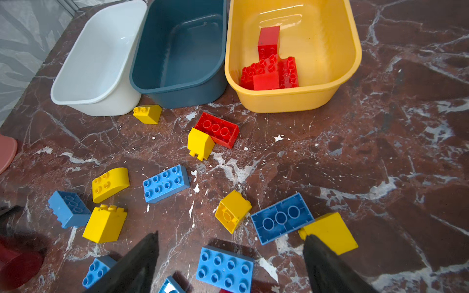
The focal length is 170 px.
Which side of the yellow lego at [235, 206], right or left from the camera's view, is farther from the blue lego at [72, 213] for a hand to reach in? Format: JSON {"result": "right"}
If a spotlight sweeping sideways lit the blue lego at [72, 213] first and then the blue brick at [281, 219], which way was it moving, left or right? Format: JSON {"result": "right"}
